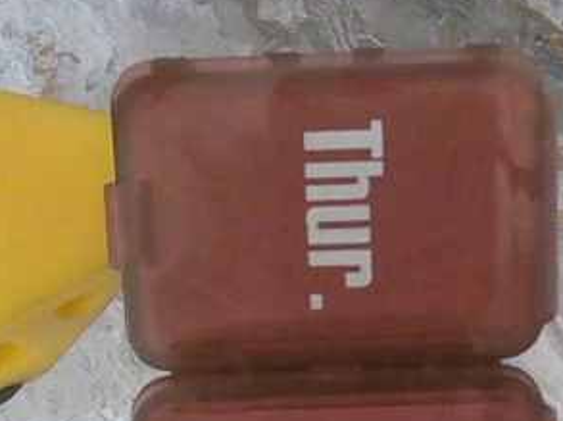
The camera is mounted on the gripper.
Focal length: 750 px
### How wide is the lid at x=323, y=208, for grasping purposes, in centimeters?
2.7 cm

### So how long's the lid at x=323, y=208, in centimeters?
4.0 cm

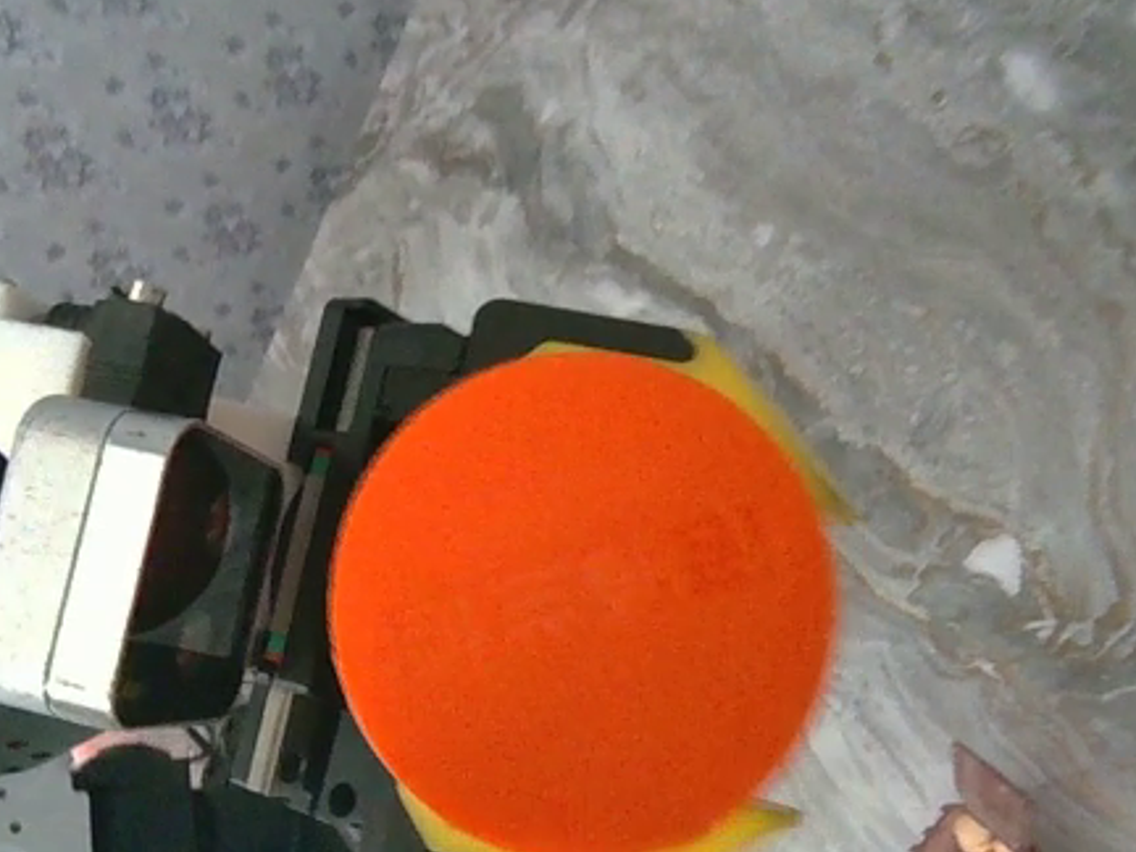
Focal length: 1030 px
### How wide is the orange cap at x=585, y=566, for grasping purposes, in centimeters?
4.8 cm

